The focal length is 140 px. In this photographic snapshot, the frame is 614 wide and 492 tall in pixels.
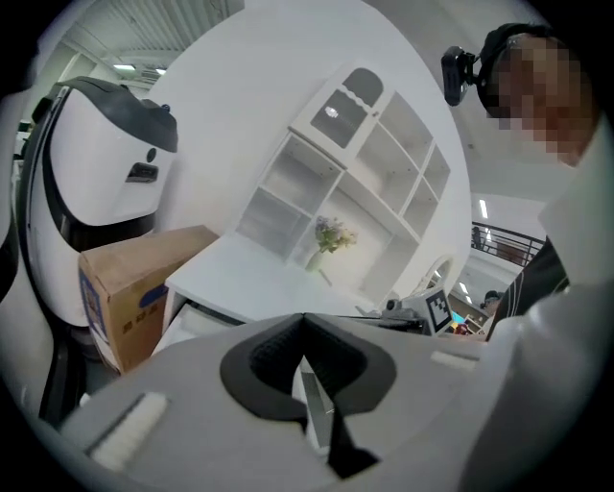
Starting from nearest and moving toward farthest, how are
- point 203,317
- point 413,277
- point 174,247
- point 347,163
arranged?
point 203,317 < point 174,247 < point 347,163 < point 413,277

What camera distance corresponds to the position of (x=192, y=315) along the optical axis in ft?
0.987

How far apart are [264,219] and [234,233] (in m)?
0.216

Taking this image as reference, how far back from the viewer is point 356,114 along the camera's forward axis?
0.504 m

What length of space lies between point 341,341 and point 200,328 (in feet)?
1.405

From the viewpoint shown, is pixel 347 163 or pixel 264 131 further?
pixel 264 131

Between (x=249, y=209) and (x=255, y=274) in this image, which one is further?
(x=249, y=209)

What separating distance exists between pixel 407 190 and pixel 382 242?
433mm

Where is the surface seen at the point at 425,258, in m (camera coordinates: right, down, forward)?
(1.254, 0.151, 1.239)

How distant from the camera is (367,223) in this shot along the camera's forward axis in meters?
0.950

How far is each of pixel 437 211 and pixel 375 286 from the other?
3.358ft

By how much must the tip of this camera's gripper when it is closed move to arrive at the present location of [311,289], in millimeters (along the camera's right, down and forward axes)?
(22, 135, 474)

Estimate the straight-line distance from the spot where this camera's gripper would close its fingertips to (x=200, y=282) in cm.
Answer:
27.5

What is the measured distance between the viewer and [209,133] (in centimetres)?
60.8

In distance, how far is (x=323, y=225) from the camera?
70.2 cm

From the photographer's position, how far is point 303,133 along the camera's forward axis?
0.490m

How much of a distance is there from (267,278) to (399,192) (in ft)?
2.835

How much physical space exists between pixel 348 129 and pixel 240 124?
0.586 m

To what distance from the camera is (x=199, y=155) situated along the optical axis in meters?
0.630

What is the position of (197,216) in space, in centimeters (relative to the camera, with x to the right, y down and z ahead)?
(-61.0, -15.8, 71.4)

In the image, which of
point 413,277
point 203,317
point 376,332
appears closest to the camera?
point 376,332

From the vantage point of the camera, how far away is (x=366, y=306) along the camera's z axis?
79.9 centimetres

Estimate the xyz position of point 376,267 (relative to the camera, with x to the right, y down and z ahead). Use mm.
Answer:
(554, 178, 1033)

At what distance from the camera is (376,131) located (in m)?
0.596

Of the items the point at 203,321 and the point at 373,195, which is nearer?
the point at 203,321

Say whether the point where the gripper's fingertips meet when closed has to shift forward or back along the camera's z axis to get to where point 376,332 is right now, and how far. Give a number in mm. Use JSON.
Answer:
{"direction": "back", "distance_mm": 39}

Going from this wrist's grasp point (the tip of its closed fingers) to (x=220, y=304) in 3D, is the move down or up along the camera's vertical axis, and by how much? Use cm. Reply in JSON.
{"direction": "down", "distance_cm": 6.3}
